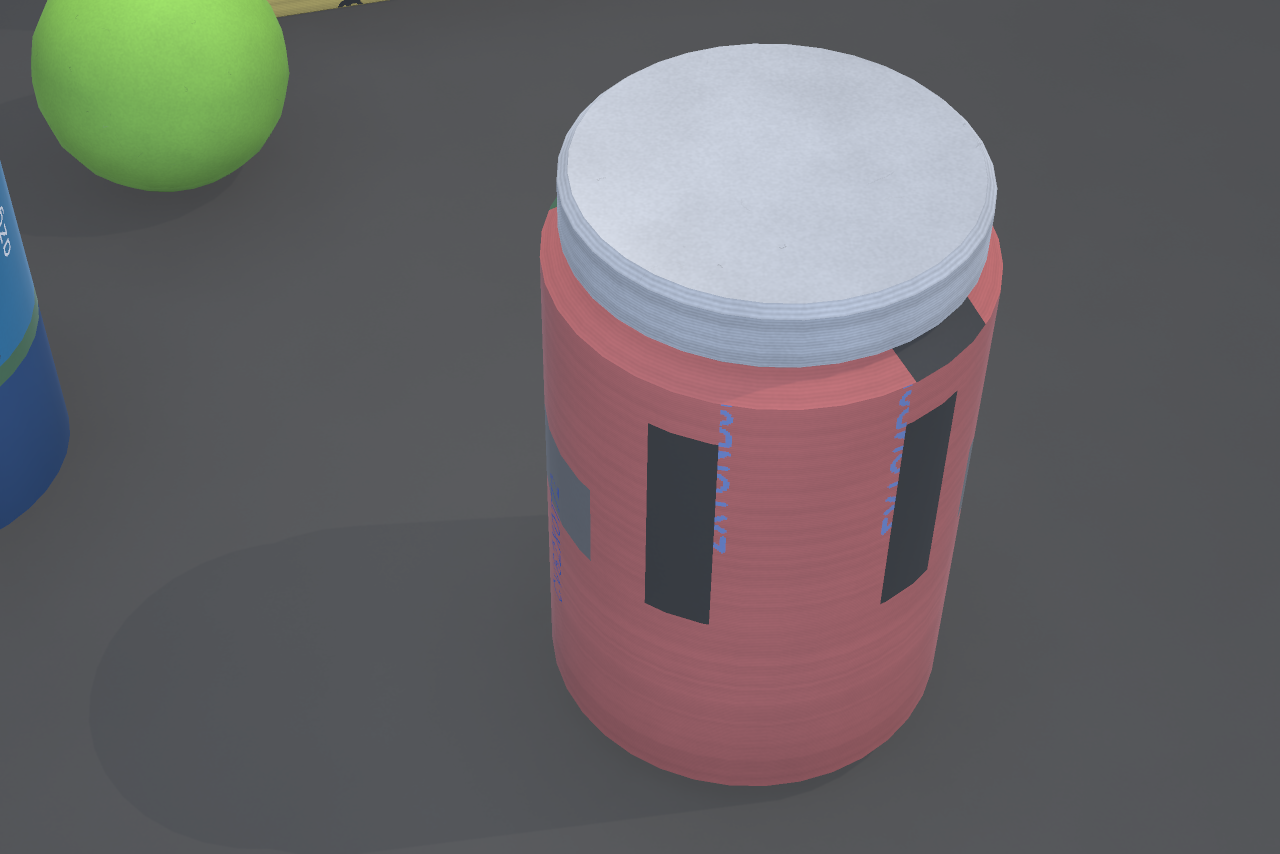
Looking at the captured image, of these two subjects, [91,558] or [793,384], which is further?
[91,558]

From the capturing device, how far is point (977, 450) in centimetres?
51.4

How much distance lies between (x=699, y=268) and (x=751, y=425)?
0.03 metres

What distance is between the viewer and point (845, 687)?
1.364 feet

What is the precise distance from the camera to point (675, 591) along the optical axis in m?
0.39

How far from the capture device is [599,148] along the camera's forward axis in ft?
1.22

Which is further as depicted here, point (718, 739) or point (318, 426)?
point (318, 426)

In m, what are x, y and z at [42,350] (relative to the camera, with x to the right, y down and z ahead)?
(-0.145, -0.019, 0.489)

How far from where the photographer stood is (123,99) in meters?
0.54

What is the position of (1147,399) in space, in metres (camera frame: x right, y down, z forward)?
(0.133, -0.007, 0.528)

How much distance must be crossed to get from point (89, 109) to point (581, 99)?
15.1 cm

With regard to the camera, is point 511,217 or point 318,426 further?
point 511,217

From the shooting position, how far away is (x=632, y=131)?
376 millimetres

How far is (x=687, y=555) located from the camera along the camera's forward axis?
38.5 centimetres

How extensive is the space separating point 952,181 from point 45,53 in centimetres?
28.9

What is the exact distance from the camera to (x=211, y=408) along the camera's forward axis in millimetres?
522

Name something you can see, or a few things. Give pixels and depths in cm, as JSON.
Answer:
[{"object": "jar", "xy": [761, 403], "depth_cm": 35.3}]

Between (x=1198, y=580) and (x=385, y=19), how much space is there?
31.8cm
